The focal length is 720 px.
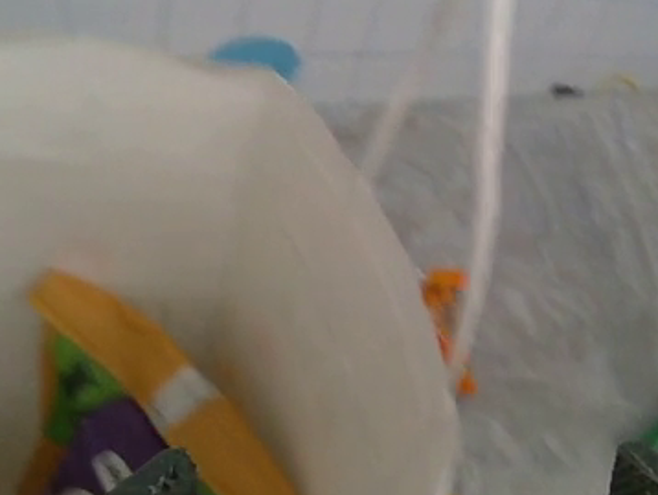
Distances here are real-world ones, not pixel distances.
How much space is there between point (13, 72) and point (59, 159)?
0.119 feet

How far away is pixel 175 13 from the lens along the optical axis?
1.969ft

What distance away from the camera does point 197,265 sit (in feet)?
1.016

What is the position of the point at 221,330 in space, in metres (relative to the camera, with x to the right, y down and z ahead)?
(-0.049, 0.038, 0.338)

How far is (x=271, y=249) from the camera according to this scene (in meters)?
0.283

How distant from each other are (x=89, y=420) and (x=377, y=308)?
14.9 centimetres

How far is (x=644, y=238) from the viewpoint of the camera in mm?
649

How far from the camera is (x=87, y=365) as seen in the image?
313mm

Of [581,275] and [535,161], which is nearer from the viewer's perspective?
[581,275]

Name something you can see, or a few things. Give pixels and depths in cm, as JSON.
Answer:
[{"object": "orange-yellow packet", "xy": [158, 413], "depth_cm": 29.6}, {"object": "purple packet", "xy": [122, 435], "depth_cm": 30.0}]

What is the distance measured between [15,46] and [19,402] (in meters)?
0.189

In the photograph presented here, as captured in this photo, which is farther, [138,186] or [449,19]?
[449,19]

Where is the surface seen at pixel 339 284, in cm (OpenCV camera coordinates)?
(0.4, 1.2, 24.8)

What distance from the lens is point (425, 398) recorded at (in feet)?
0.645

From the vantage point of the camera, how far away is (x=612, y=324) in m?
0.565

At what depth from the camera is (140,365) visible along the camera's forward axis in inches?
12.00

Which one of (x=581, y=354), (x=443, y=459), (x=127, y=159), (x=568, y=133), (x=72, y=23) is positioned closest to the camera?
(x=443, y=459)

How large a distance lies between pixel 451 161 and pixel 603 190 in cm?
15.9
